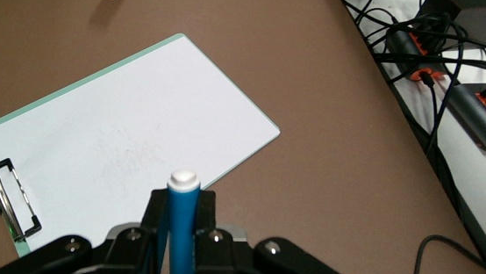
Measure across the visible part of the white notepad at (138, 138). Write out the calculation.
Real size ≈ 28.3 cm
Edge pixels: (26, 192), (240, 90)
Size in pixels = √((240 - 26)² + (192 - 90)²) = 237 px
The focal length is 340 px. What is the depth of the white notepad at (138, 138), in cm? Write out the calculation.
Distance from the camera = focal length · real size / size in pixels = 340 · 28.3 / 237 = 40.6 cm
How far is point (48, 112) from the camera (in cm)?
42.6
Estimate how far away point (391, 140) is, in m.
0.43
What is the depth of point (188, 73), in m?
0.48
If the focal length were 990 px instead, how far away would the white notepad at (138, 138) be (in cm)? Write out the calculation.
Distance from the camera = focal length · real size / size in pixels = 990 · 28.3 / 237 = 118.2 cm
